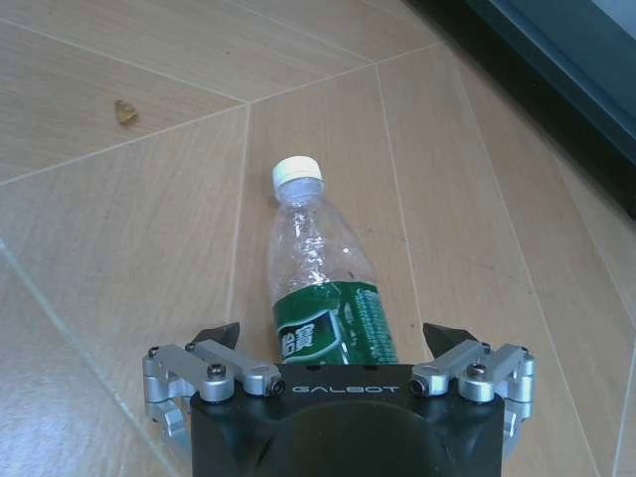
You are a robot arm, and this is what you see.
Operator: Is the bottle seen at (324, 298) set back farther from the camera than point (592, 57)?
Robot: no
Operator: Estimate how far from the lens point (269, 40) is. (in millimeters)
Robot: 384 mm
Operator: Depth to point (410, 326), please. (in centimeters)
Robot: 28.2 cm
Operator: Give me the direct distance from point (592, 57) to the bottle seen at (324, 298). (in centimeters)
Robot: 59.2 cm
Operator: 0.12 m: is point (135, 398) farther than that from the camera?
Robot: yes
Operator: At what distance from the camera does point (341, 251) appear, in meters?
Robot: 0.219 m
